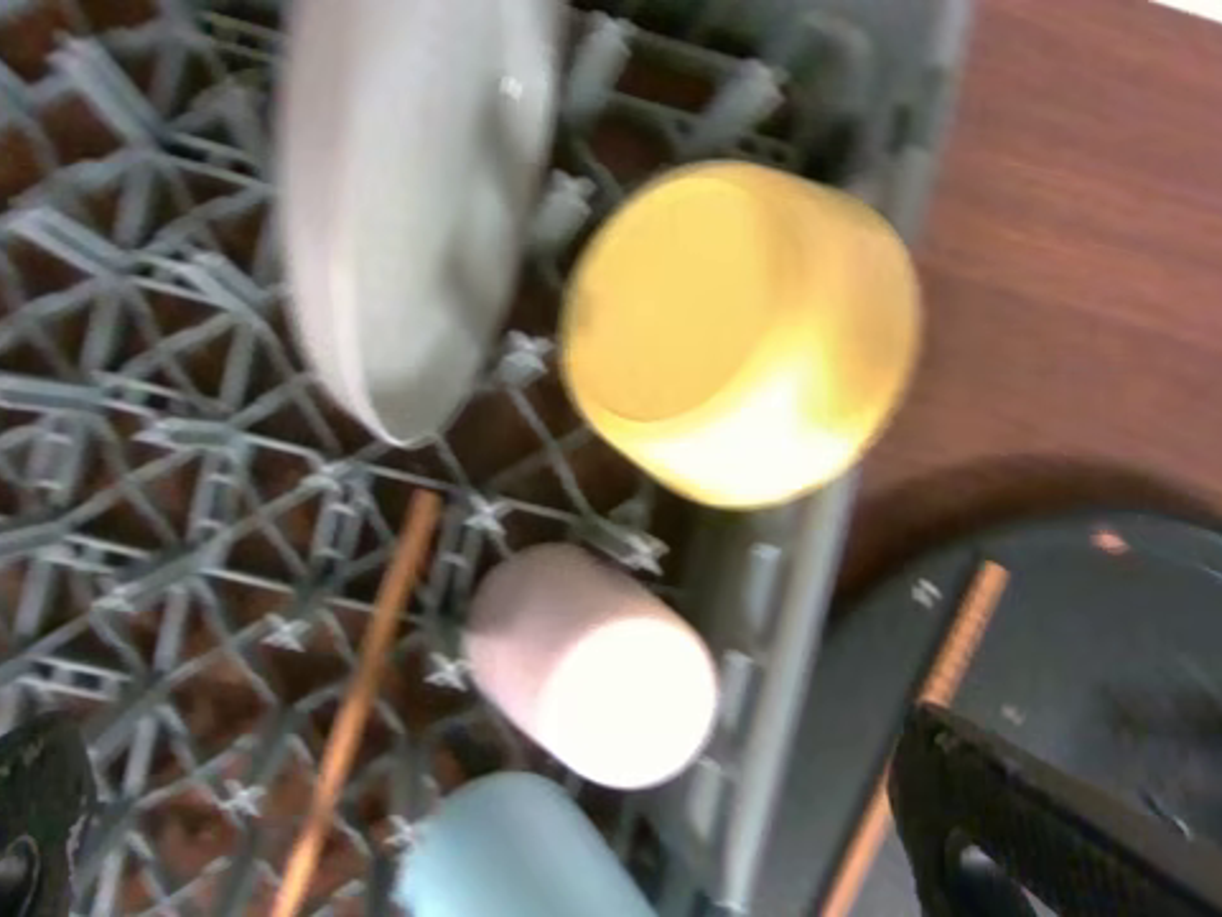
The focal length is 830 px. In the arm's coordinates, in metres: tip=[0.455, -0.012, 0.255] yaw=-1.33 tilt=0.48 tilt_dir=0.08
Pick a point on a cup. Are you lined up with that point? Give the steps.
Cup: pixel (589, 661)
Spot straight below the gripper: (444, 549)
Error right in the image ≈ 0.042 m
Error up in the image ≈ -0.026 m
Image right, in the arm's axes = (cos(yaw), sin(yaw)) = (cos(-1.33), sin(-1.33)) = (0.238, -0.971)
Image up, in the arm's axes = (-sin(yaw), cos(yaw)) = (0.971, 0.238)
Move = error right × image right + error up × image up = 0.042 × (0.238, -0.971) + (-0.026) × (0.971, 0.238) = (-0.015, -0.047) m
Goal = tip + move = (0.455, -0.012) + (-0.015, -0.047) = (0.440, -0.059) m
Distance to move = √((-0.015)² + (-0.047)²) = 0.049 m
Lined up (within 0.02 m)? 0.049 ≥ 0.02, so no
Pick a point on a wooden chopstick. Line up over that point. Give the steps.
Wooden chopstick: pixel (426, 505)
Spot straight below the gripper: (444, 549)
Error right in the image ≈ -0.008 m
Error up in the image ≈ 0.018 m
Image right, in the arm's axes = (cos(yaw), sin(yaw)) = (cos(-1.33), sin(-1.33)) = (0.238, -0.971)
Image up, in the arm's axes = (-sin(yaw), cos(yaw)) = (0.971, 0.238)
Move = error right × image right + error up × image up = -0.008 × (0.238, -0.971) + 0.018 × (0.971, 0.238) = (0.016, 0.012) m
Goal = tip + move = (0.455, -0.012) + (0.016, 0.012) = (0.471, 0.000) m
Distance to move = √(0.016² + 0.012²) = 0.02000 m
Lined up to begin with (within 0.02 m)? 0.02000 ≥ 0.02, so no
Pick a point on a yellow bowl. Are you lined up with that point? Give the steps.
Yellow bowl: pixel (742, 296)
Spot straight below the gripper: (444, 549)
Error right in the image ≈ 0.085 m
Error up in the image ≈ 0.085 m
Image right, in the arm's axes = (cos(yaw), sin(yaw)) = (cos(-1.33), sin(-1.33)) = (0.238, -0.971)
Image up, in the arm's axes = (-sin(yaw), cos(yaw)) = (0.971, 0.238)
Move = error right × image right + error up × image up = 0.085 × (0.238, -0.971) + 0.085 × (0.971, 0.238) = (0.103, -0.062) m
Goal = tip + move = (0.455, -0.012) + (0.103, -0.062) = (0.558, -0.074) m
Distance to move = √(0.103² + (-0.062)²) = 0.120 m
Lined up (within 0.02 m)? 0.120 ≥ 0.02, so no
